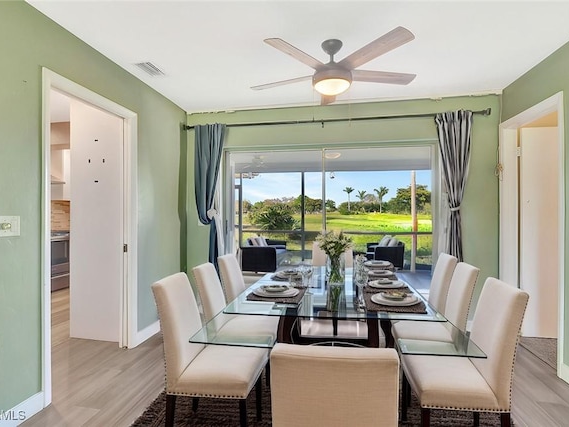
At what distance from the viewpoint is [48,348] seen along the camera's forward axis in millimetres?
2266

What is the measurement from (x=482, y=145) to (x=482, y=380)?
2887 millimetres

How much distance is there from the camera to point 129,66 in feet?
9.96

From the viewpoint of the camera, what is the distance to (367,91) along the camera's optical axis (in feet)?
12.2

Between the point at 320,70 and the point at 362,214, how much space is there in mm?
2285

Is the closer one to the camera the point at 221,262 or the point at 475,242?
the point at 221,262

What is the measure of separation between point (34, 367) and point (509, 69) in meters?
4.52

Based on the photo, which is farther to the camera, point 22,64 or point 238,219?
point 238,219

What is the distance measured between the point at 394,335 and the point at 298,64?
7.89 feet

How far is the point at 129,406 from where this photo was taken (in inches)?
88.0

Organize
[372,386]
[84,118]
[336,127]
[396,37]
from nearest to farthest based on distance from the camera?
[372,386] → [396,37] → [84,118] → [336,127]

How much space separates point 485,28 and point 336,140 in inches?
74.0

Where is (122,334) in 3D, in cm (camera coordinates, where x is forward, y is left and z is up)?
(324, 157, -117)

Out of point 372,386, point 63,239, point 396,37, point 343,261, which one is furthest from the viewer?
point 63,239

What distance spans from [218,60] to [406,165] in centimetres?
253

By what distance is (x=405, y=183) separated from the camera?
13.7ft

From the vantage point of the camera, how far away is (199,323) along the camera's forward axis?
211 centimetres

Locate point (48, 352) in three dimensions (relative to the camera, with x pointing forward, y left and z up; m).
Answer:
(2.27, 1.61, -0.95)

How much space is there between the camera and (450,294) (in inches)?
102

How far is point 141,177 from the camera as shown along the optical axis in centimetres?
337

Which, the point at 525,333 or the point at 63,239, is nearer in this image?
the point at 525,333

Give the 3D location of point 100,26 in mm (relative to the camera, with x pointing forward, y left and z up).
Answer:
(2396, 1325, 1346)

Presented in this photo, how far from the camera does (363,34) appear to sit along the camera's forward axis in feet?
8.29
